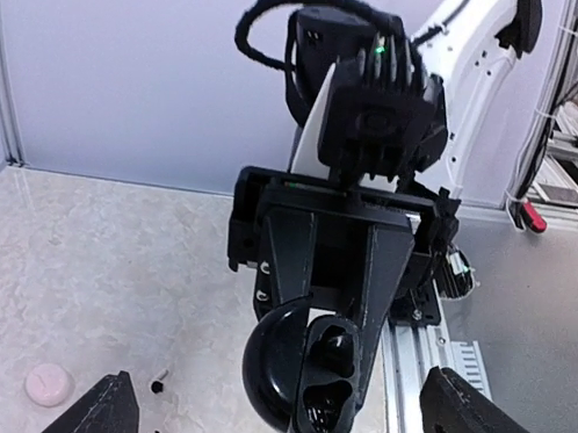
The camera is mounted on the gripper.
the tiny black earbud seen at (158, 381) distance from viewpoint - 39 cm
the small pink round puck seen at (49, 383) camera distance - 35 cm
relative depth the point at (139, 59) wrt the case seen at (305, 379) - 50 cm
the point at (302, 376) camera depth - 12 cm
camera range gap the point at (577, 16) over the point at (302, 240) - 32 cm
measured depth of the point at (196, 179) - 76 cm
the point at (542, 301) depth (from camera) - 53 cm
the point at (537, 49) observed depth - 55 cm
